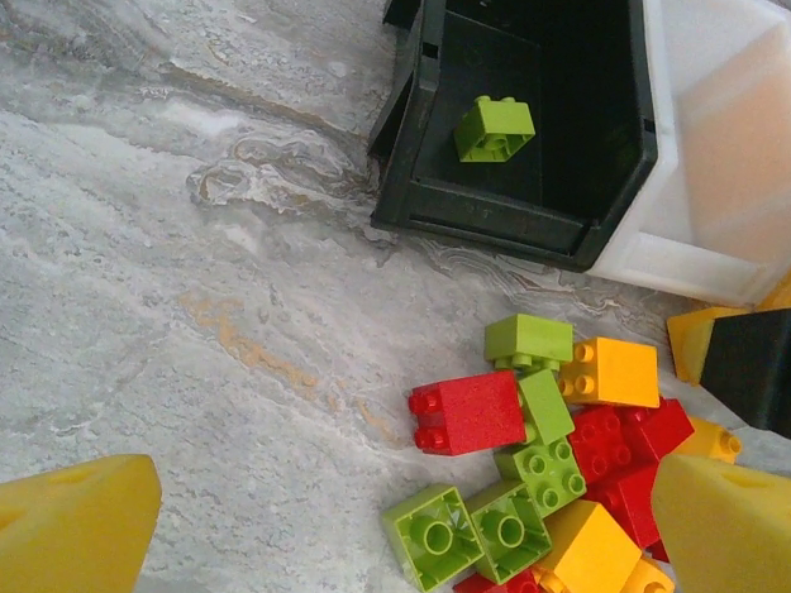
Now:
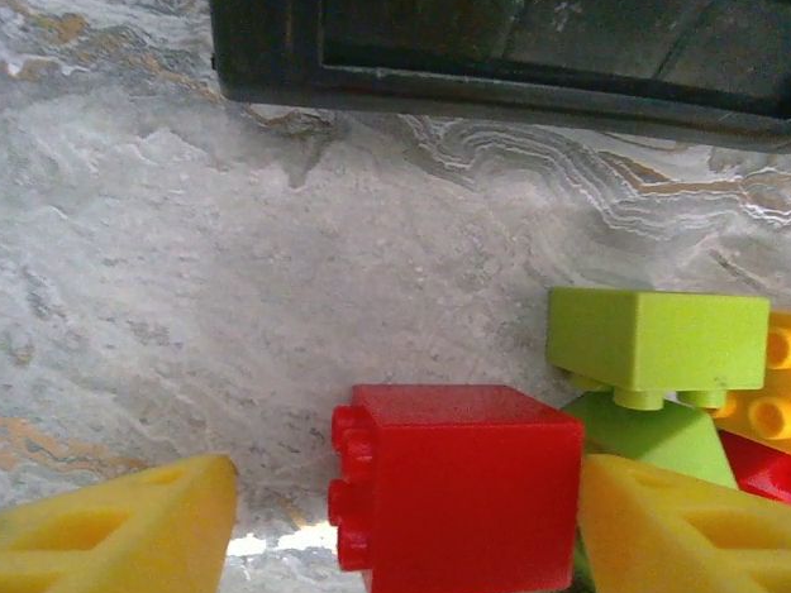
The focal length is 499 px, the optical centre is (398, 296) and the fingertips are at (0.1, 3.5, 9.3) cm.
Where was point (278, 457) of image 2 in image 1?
[361, 383]
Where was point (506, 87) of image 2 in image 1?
[469, 234]
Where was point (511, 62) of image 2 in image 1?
[470, 226]
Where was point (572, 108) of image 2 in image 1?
[492, 244]
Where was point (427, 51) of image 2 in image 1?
[441, 218]
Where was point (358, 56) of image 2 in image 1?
[420, 218]
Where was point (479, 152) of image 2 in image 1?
[455, 264]
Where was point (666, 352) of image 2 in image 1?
[529, 337]
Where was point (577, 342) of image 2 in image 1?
[497, 341]
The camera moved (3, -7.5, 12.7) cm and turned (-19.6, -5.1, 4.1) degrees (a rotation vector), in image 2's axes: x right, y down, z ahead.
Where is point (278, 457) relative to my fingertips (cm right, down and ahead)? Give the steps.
In image 1: (361, 383)
Lens distortion: small
With the camera's turn undone = (361, 383) rotated by (19.6, 5.1, -4.1) degrees = (406, 211)
Shift in y = 211 - 457 = -246 px
Pixels from centre = 211 - 296 = -85 px
Depth = (focal length * move down - pixels from centre * move ahead) / shift = (499 * (-7.5) - (-85) * 12.7) / (-246) = (-3742.5 - (-1079.5)) / (-246) = -2663 / (-246) = 10.8 cm
Right of the camera = (x - centre x) * depth / focal length = (278 - 398) * 10.8 / 499 = -2.6 cm
Down from the camera = (y - centre y) * depth / focal length = (457 - 296) * 10.8 / 499 = 3.5 cm
Offset = (right, down, depth) - fingertips = (-2.6, 3.5, 10.8) - (0.1, 3.5, 9.3) = (-2.7, 0.0, 1.5) cm
Between the fingers? maybe
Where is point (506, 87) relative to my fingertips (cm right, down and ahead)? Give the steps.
In image 1: (469, 234)
Lens distortion: small
With the camera's turn undone = (469, 234) rotated by (19.6, 5.1, -4.1) degrees = (514, 35)
Shift in y = 35 - 87 = -52 px
Pixels from centre = 35 - 296 = -261 px
Depth = (focal length * move down - pixels from centre * move ahead) / shift = (499 * (-7.5) - (-261) * 12.7) / (-52) = (-3742.5 - (-3314.7)) / (-52) = -427.8 / (-52) = 8.2 cm
Right of the camera = (x - centre x) * depth / focal length = (506 - 398) * 8.2 / 499 = 1.8 cm
Down from the camera = (y - centre y) * depth / focal length = (87 - 296) * 8.2 / 499 = -3.4 cm
Offset = (right, down, depth) - fingertips = (1.8, -3.4, 8.2) - (0.1, 3.5, 9.3) = (1.7, -6.9, -1.1) cm
Between the fingers? no
